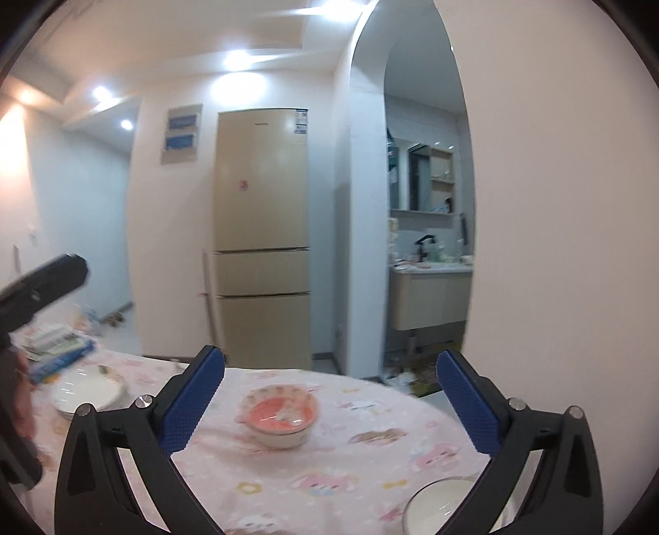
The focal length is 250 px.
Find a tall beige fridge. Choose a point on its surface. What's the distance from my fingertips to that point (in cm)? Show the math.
Where the fingertips would meet: pixel (330, 344), depth ≈ 12.9 cm
Tall beige fridge: pixel (259, 192), depth ≈ 124.0 cm
Forward = object depth − fingertip depth = 124.0 − 12.9 = 111.1 cm
Right of the fingertips ≈ -35.9 cm
Down from the fingertips ≈ -46.7 cm
Straight-line distance = √(forward² + right² + down²) = √(111.1² + (-35.9)² + (-46.7)²) = 125.7 cm
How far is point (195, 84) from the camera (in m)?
1.418
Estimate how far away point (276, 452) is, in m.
0.312
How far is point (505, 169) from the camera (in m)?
0.375
